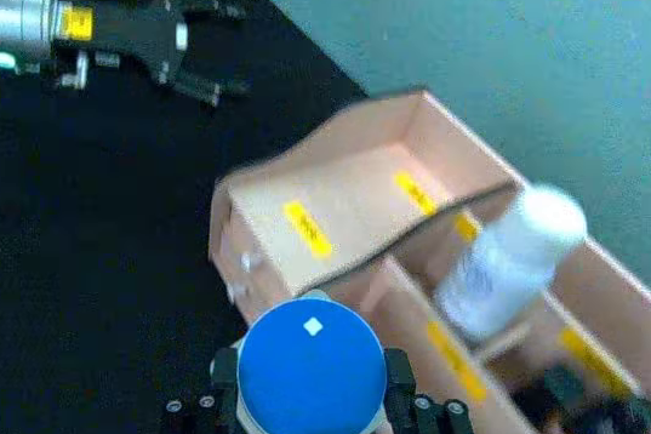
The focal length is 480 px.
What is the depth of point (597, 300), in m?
0.309
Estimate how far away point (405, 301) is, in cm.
30.2
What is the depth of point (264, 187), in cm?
36.2
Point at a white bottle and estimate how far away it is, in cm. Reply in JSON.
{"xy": [503, 272], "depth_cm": 24.7}
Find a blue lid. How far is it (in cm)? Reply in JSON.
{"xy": [312, 371], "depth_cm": 15.3}
